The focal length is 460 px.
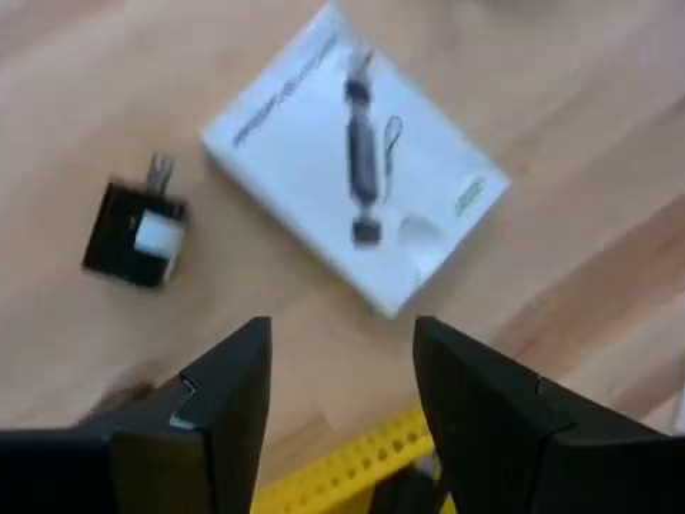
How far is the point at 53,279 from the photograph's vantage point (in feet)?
0.655

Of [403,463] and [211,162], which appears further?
[211,162]

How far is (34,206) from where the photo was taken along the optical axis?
0.198 metres

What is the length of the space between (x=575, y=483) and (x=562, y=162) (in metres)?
0.223

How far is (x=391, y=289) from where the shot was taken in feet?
0.690

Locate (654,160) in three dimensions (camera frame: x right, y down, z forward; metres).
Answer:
(0.164, -0.051, 0.255)

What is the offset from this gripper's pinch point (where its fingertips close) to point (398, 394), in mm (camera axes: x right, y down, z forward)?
(25, 48, 120)

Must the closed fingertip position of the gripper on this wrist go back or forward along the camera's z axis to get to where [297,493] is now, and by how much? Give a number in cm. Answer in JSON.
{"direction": "forward", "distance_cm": 7.1}

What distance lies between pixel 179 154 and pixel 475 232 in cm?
14.9

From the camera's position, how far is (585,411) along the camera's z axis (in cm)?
6.5

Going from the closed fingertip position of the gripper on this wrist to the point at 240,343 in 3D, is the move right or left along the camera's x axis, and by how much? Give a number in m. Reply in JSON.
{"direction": "left", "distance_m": 0.022}

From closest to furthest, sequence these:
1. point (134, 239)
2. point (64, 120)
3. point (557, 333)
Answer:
point (134, 239) < point (64, 120) < point (557, 333)

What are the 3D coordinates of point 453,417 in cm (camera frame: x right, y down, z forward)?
(2.0, 2.9, 8.5)

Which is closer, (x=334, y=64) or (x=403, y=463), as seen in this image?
(x=403, y=463)

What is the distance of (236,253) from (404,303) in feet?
0.280

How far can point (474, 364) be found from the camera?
80mm

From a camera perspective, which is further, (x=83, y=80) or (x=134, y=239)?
(x=83, y=80)

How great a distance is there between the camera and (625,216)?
252 millimetres

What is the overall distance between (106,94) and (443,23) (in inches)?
6.49

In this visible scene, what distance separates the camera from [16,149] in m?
0.196

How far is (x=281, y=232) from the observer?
219 millimetres

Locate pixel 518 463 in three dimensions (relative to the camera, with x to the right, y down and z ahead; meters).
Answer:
(0.024, 0.028, 0.065)

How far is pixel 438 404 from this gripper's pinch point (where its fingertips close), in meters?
0.026

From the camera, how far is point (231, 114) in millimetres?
197

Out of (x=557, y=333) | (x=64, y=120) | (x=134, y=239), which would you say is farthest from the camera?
(x=557, y=333)

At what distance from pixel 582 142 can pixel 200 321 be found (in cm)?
21.3

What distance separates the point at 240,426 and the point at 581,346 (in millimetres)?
224
